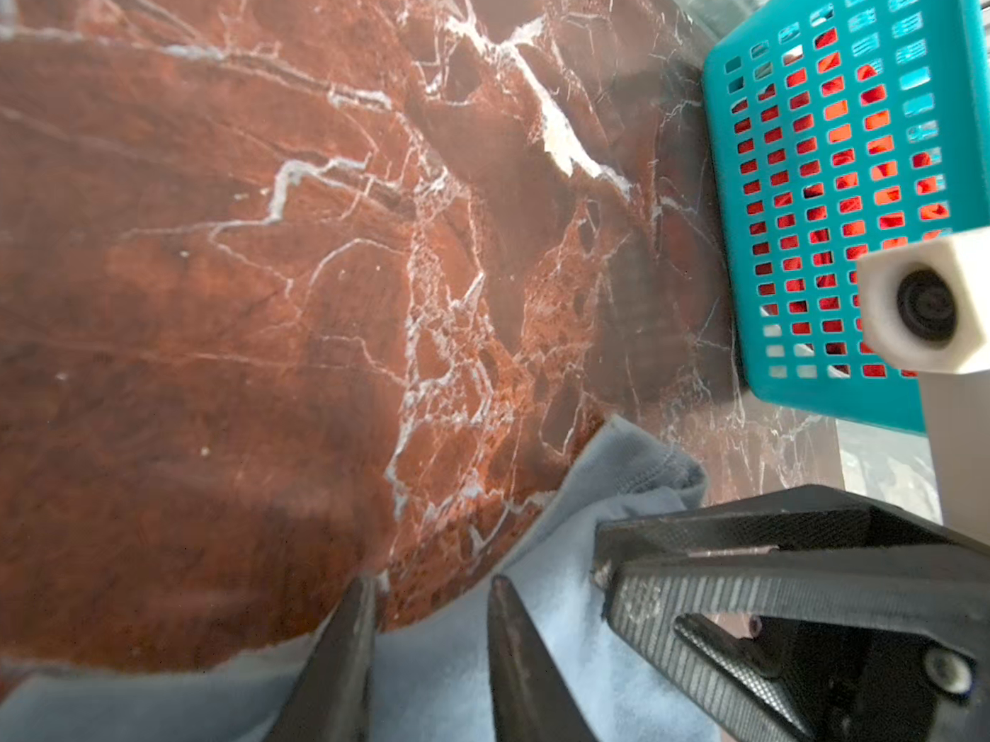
Among the teal basket at pixel (850,97) and the grey cloth at pixel (165,716), the end effector's fingertips are closer to the grey cloth.
